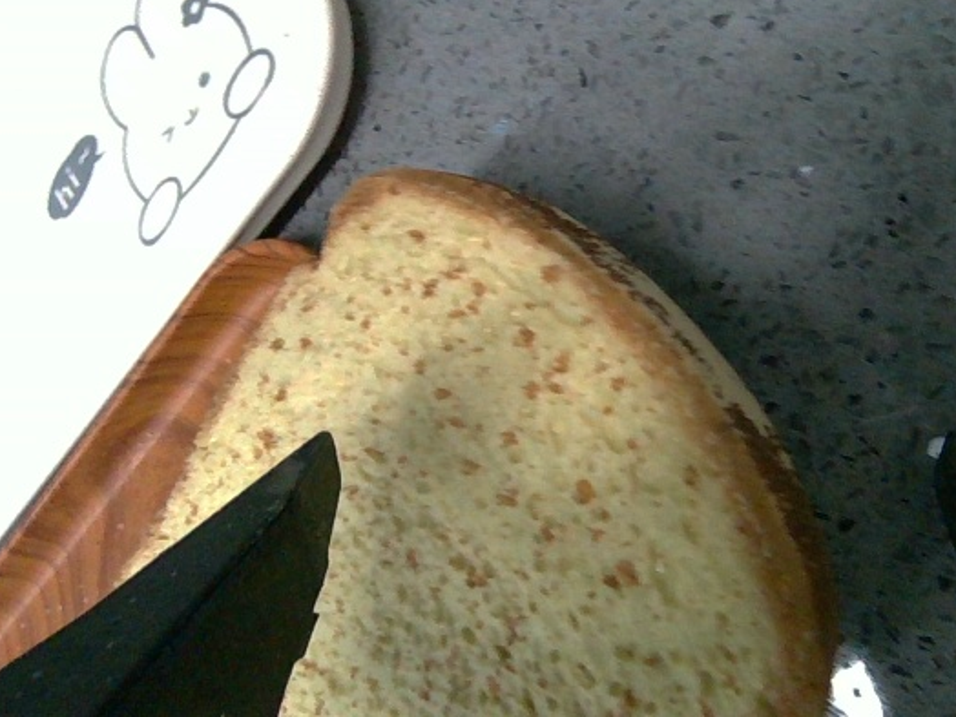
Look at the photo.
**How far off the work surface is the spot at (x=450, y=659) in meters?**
0.033m

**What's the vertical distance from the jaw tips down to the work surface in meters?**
0.028m

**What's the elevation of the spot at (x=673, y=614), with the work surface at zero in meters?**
0.038m

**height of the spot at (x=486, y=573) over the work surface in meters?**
0.035m

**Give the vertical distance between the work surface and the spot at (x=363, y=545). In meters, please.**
0.032m

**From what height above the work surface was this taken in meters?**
0.121m

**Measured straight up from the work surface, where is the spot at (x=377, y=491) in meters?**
0.033m

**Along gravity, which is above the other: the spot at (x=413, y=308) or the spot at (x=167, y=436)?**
The spot at (x=413, y=308)

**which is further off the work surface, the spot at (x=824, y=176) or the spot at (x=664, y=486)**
The spot at (x=664, y=486)

